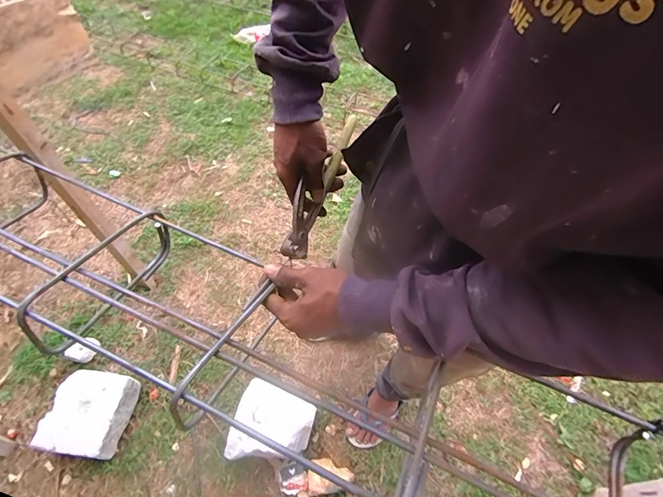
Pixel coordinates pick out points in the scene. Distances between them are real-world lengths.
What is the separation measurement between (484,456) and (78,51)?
1.50 meters

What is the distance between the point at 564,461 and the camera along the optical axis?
101.8 cm

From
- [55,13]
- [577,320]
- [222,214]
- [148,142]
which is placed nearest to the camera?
[577,320]

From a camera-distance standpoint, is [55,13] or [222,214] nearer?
[55,13]

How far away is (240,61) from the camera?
7.218 feet

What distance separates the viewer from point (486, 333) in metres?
0.29

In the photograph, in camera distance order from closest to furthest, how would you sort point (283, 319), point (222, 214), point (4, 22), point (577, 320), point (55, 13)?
point (577, 320)
point (283, 319)
point (4, 22)
point (55, 13)
point (222, 214)

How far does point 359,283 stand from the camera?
36.8cm

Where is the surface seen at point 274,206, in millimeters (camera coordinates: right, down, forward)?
(-238, -174, 1553)

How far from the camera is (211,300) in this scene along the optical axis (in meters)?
1.28

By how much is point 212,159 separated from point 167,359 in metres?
0.95

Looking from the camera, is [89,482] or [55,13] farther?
[89,482]

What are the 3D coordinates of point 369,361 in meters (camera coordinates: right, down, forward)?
(0.121, 0.360, 1.184)

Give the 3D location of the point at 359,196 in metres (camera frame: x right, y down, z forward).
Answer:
(0.042, -0.077, 0.554)

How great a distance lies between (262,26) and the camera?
2.45 meters

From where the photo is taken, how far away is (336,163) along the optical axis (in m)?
0.48

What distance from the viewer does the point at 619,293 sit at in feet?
0.72

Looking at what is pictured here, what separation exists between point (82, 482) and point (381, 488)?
0.78 m

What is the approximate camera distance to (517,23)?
0.14 metres

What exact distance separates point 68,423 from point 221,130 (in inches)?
53.39

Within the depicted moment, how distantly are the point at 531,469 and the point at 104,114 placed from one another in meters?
2.33

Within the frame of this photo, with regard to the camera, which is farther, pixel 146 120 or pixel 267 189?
pixel 146 120

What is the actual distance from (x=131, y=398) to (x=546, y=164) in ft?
3.91
